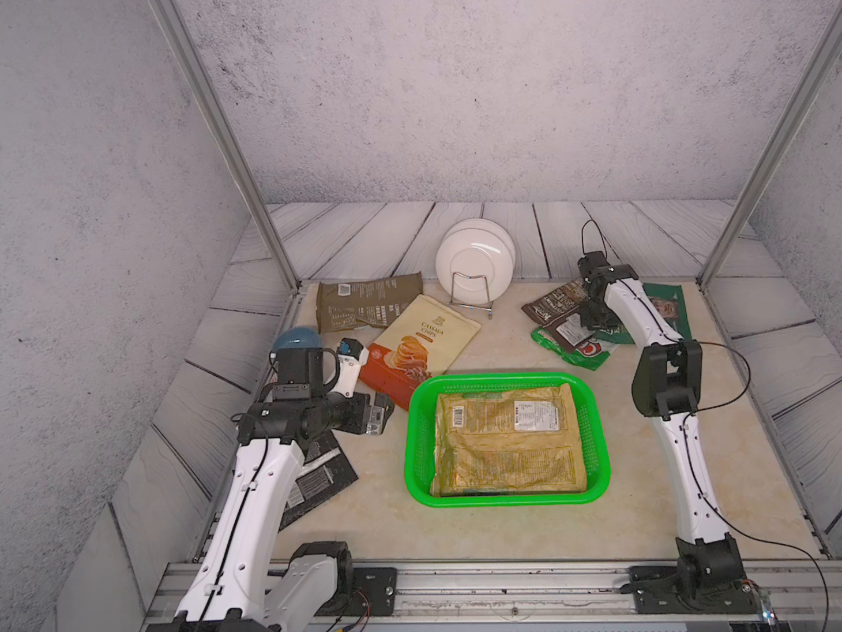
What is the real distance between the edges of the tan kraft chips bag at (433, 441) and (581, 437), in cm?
29.8
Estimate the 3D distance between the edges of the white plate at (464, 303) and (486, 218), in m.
0.22
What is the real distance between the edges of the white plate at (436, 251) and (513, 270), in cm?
20.4
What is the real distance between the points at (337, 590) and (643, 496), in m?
0.58
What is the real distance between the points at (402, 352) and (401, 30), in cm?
67.2
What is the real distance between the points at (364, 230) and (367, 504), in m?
0.66
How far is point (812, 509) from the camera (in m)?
0.88
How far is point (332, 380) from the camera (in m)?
0.67
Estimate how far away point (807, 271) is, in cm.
89.3
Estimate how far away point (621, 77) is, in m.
0.86
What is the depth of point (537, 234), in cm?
114.4
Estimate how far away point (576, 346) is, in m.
1.07
